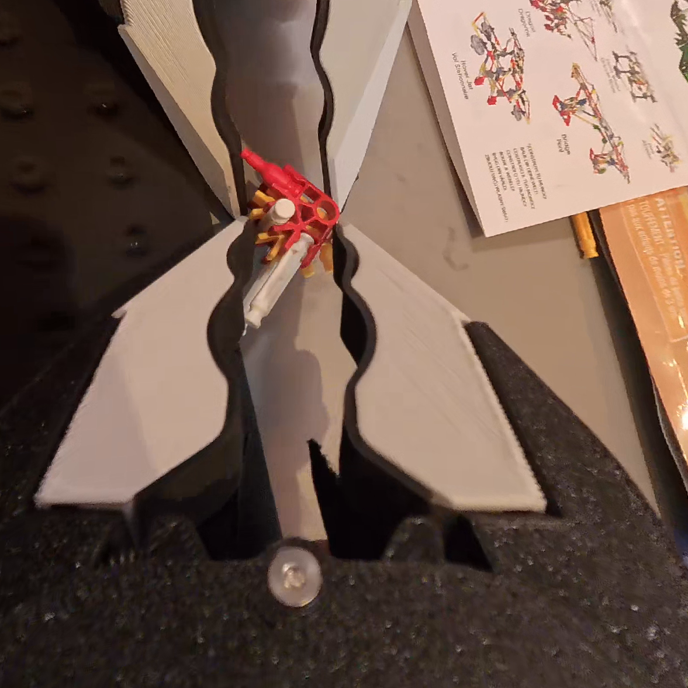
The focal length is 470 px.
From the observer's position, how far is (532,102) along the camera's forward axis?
0.21 meters

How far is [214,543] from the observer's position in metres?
0.14

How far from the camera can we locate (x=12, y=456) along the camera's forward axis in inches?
2.60

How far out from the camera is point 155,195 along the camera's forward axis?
13.1 centimetres

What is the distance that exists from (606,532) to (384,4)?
0.12 metres

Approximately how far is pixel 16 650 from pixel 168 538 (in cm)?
1.7

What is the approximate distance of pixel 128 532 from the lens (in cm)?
6.3

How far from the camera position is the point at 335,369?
0.578 ft

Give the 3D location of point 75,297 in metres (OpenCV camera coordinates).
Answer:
(-0.074, -0.013, 0.121)

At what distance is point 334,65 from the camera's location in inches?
4.51

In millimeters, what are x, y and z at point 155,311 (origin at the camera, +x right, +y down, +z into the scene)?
(-39, -7, 93)

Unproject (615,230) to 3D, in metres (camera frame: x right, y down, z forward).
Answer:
(0.124, -0.056, 0.228)

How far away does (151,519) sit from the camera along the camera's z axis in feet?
0.21

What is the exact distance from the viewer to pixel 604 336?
237mm
